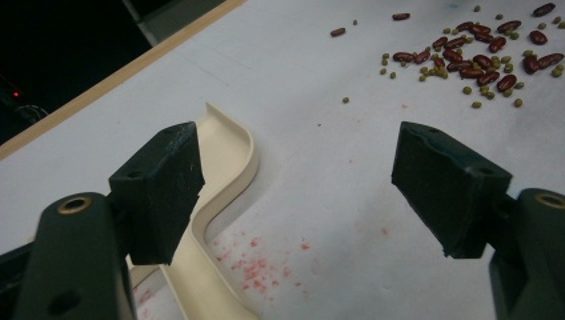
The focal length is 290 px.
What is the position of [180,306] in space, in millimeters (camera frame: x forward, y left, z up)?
(150, 53, -76)

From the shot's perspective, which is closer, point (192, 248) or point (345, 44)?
point (192, 248)

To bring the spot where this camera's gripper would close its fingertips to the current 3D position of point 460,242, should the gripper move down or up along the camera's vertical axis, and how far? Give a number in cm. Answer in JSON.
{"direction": "down", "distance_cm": 2.7}

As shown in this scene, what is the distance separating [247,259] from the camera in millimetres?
175

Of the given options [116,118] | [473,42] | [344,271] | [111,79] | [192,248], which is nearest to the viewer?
[344,271]

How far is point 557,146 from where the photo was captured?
0.531 feet

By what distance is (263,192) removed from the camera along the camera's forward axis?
202mm

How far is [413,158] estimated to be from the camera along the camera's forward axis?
0.325ft

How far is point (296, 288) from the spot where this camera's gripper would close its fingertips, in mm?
88

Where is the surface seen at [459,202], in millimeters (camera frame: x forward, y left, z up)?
(79, -48, -11)

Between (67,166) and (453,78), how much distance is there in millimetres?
363

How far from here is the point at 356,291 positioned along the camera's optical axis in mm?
147

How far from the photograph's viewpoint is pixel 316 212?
18.0 centimetres

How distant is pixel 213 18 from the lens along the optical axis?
465 millimetres

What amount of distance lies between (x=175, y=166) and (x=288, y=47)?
0.256 m

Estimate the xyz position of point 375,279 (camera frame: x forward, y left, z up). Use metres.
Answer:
(0.148, -0.047, -0.061)

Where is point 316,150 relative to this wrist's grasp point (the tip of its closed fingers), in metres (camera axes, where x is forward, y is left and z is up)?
(0.104, -0.020, 0.003)

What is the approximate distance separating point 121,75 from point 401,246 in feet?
1.472

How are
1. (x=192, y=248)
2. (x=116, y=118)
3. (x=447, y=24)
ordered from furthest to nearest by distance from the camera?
(x=116, y=118) > (x=447, y=24) > (x=192, y=248)

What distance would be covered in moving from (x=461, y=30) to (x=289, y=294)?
25.1cm

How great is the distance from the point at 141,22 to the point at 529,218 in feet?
5.746

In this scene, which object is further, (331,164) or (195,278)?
(331,164)

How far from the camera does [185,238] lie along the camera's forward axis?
7.49 inches

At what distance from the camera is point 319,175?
0.197 m

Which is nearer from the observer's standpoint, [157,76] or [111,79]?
[157,76]

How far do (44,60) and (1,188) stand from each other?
1583mm

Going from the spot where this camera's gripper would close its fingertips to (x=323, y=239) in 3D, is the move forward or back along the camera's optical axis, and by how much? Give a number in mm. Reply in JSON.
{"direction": "forward", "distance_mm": 61}
